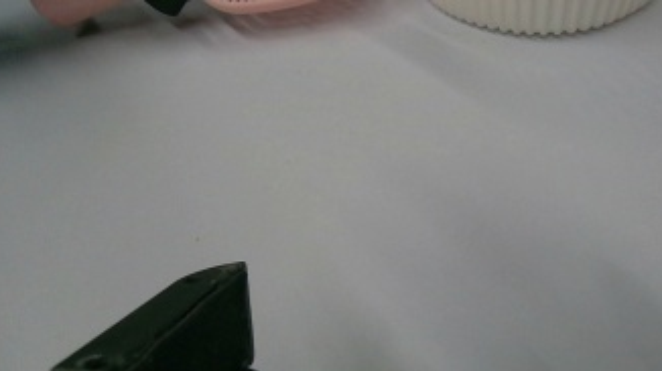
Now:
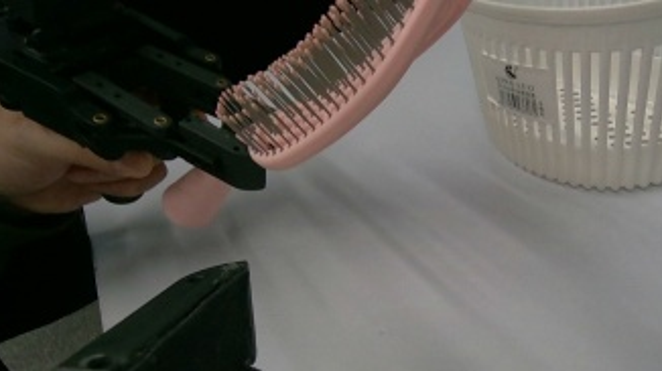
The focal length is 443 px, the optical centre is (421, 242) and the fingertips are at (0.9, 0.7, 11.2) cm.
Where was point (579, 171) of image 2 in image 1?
[510, 12]
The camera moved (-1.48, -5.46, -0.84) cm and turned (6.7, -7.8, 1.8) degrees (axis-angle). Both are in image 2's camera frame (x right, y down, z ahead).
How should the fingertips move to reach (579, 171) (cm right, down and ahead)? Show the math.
In image 1: (510, 12)
Lens distortion: small
Corrected for the turn = (510, 12) rotated by (-6.7, 7.8, -1.8) degrees = (562, 64)
Disparity in y = 64 - 171 = -107 px
Pixels from centre = 64 - 242 = -178 px
Depth = (focal length * move down - pixels from centre * move ahead) / disparity = (443 * (-5.46) - (-178) * (-0.84)) / (-107) = (-2418.78 - 149.52) / (-107) = -2568.3 / (-107) = 24.0 cm
Right of the camera = (x - centre x) * depth / focal length = (579 - 421) * 24.0 / 443 = 8.6 cm
Down from the camera = (y - centre y) * depth / focal length = (171 - 242) * 24.0 / 443 = -3.8 cm
Offset = (right, down, depth) - fingertips = (8.6, -3.8, 24.0) - (0.9, 0.7, 11.2) = (7.7, -4.5, 12.8) cm
Would the fingertips close on that exact spot? no
